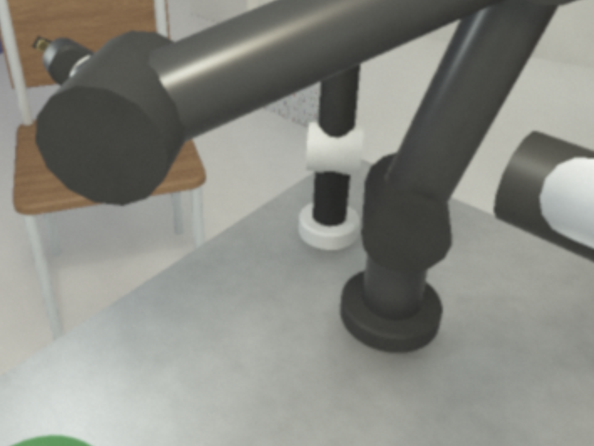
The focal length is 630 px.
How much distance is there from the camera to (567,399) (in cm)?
83.6

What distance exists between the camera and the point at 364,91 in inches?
114.44

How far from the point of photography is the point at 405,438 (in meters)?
0.78

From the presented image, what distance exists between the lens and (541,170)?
1.559ft

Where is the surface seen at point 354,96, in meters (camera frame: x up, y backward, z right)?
(0.190, -0.934, 0.087)

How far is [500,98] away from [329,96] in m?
0.31

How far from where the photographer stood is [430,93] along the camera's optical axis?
2.312 feet

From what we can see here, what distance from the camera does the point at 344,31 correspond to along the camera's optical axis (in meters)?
0.52

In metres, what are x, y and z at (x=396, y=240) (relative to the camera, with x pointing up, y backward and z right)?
(-0.020, -0.778, 0.121)

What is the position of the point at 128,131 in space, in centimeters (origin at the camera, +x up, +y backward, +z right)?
(7.0, -46.8, -12.7)

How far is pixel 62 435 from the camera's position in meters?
0.74

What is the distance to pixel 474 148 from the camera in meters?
0.72

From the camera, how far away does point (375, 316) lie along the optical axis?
0.89m
